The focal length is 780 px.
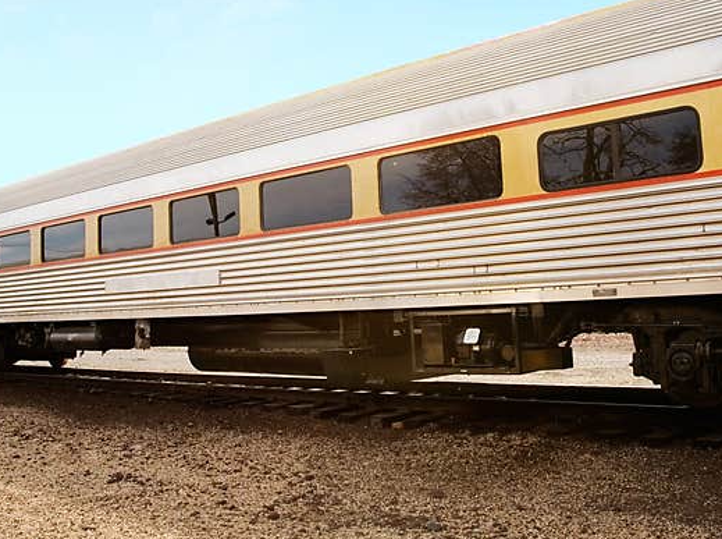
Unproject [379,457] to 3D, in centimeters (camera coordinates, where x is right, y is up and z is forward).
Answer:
(15, -148, 617)

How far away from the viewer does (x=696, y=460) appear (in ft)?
17.5

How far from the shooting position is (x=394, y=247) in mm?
7396

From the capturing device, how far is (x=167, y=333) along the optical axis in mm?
10347

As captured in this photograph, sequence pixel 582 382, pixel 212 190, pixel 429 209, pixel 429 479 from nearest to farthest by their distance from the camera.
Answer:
pixel 429 479
pixel 429 209
pixel 212 190
pixel 582 382

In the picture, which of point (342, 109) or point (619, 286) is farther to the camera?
point (342, 109)

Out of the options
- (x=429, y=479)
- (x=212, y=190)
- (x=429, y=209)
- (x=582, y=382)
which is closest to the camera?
(x=429, y=479)

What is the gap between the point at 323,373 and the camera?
9.00 metres

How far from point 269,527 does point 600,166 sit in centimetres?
368

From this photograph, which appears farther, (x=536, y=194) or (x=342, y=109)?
(x=342, y=109)

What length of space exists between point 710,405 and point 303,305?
3.99 metres

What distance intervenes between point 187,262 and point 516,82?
4.69 meters

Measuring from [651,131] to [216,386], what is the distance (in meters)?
6.79

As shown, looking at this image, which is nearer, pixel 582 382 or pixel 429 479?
pixel 429 479

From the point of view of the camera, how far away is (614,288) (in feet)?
19.6

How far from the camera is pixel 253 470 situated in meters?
6.01

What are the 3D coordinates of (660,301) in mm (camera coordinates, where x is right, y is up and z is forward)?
(2356, -251, 6032)

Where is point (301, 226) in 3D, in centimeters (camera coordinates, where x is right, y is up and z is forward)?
(-63, 46, 820)

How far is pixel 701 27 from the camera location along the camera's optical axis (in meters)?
5.76

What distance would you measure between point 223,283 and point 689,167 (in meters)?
5.33

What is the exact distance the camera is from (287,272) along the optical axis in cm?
833

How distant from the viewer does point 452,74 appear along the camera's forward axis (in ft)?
24.1

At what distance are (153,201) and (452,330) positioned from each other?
188 inches
